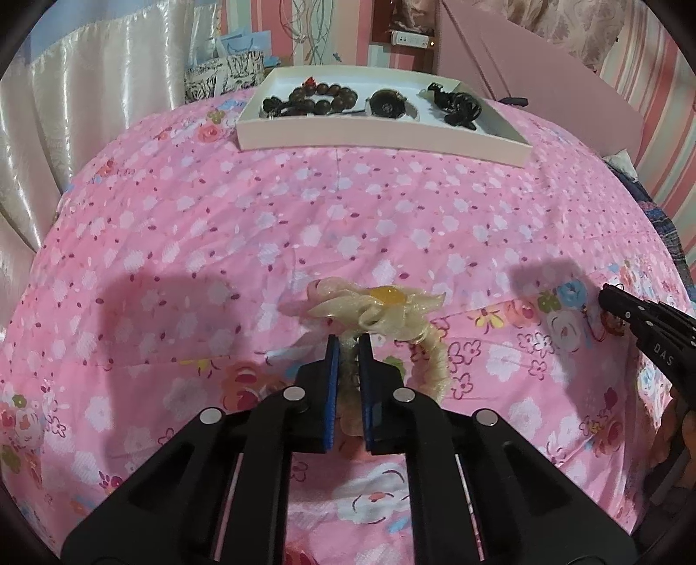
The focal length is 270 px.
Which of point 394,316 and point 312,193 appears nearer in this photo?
point 394,316

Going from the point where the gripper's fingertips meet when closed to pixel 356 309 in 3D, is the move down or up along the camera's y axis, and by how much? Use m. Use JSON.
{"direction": "up", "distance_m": 0.019}

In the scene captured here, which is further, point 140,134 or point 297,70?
point 297,70

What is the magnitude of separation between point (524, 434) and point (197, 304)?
20.6cm

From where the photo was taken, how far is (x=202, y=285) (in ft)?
0.50

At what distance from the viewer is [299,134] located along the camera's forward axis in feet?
0.76

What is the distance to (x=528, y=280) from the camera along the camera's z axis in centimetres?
16.7

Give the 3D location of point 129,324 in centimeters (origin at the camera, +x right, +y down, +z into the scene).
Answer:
(-14.1, 3.0, 13.0)

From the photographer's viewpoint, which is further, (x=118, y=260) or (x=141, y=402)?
(x=118, y=260)

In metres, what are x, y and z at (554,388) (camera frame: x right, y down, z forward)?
(0.130, 0.070, 0.121)

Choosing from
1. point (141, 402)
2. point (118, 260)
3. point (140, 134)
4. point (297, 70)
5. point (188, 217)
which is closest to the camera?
point (141, 402)

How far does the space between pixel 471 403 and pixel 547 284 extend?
11.7 cm

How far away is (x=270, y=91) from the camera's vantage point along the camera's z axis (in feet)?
1.06

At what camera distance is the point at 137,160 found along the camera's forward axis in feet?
0.73

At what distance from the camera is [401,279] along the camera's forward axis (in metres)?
0.16

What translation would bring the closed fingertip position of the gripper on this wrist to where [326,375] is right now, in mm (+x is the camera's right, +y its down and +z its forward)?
(-7, -1, -43)

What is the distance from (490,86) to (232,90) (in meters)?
0.97

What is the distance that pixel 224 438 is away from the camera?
2.35 inches

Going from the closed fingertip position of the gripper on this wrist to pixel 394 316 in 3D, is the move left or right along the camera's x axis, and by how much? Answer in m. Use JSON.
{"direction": "right", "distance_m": 0.023}

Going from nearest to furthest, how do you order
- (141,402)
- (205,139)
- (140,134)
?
(141,402) < (205,139) < (140,134)

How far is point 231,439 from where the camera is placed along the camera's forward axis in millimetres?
62

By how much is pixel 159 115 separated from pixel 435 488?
21.90 inches

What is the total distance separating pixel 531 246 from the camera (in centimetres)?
18.7

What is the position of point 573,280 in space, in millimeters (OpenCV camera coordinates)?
(193, 3, 169)

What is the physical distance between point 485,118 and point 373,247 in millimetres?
316

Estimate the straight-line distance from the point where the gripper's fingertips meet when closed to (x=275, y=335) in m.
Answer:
0.04

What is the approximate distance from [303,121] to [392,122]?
8.4 centimetres
